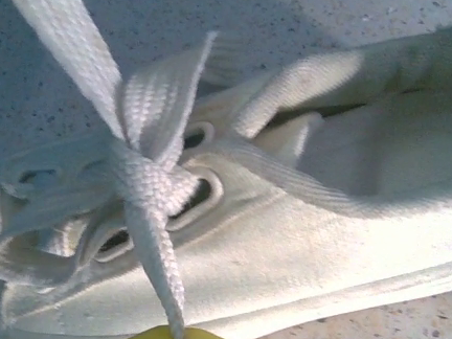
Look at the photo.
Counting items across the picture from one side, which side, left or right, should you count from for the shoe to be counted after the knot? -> left
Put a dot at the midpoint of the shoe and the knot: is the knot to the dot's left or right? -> left
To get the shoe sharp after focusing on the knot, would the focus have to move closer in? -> no
